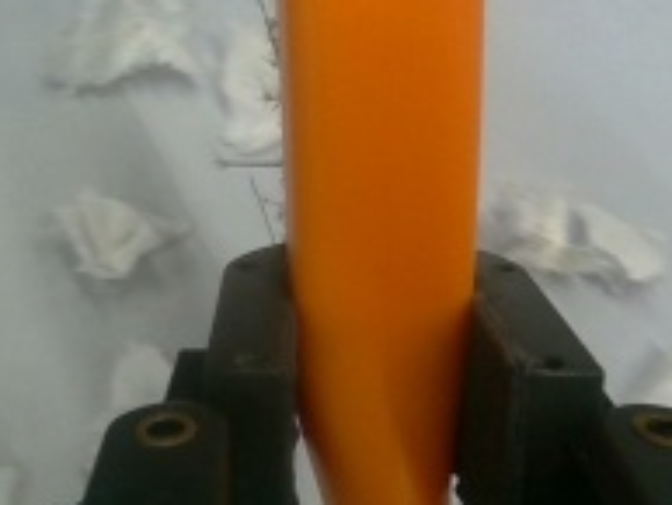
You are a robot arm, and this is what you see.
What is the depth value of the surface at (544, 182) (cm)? About 26.9 centimeters.
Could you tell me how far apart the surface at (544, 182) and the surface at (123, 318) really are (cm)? Roughly 15.1 centimeters in a straight line.
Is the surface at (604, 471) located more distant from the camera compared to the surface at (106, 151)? No
